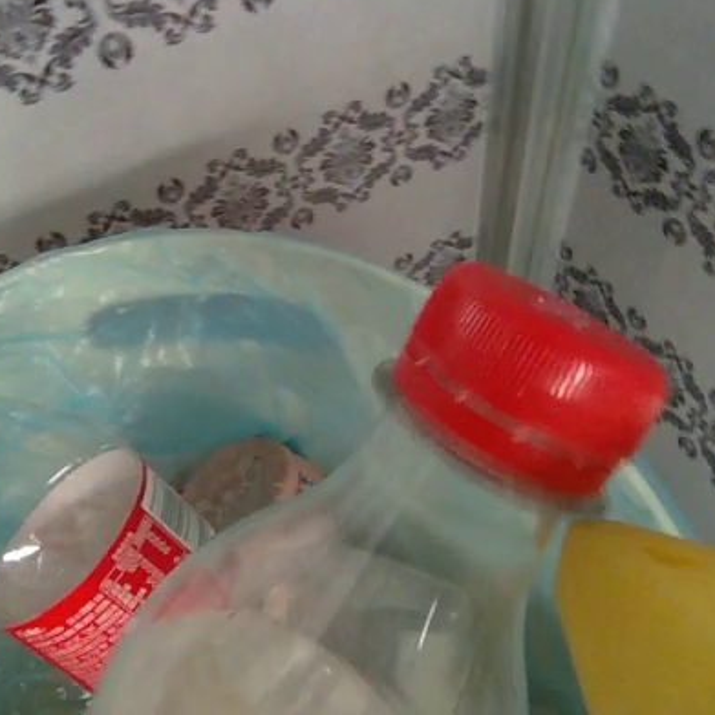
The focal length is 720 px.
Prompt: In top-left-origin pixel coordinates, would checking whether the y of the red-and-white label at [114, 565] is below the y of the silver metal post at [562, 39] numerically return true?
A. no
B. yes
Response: A

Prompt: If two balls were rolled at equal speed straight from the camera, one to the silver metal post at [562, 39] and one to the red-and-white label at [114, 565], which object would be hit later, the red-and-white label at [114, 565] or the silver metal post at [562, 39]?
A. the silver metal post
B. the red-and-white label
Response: A

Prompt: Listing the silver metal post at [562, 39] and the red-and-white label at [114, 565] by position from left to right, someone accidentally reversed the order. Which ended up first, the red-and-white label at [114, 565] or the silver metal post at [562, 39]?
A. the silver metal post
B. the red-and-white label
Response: A

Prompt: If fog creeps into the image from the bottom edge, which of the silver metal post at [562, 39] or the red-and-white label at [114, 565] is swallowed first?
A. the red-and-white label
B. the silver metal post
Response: A

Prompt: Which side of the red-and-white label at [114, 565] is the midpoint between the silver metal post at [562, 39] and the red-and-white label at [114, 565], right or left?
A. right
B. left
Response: A

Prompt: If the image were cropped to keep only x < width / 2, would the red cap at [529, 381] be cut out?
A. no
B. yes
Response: B

